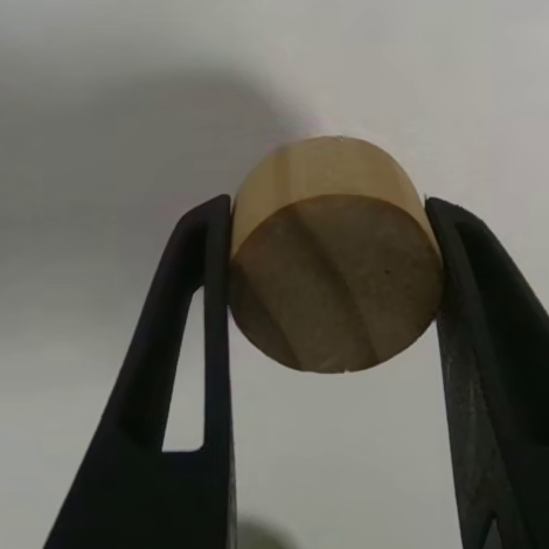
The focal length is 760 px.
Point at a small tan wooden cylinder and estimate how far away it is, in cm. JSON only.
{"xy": [338, 264], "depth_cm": 11.1}
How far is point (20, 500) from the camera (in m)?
0.20
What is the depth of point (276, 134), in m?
0.15
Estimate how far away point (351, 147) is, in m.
0.12
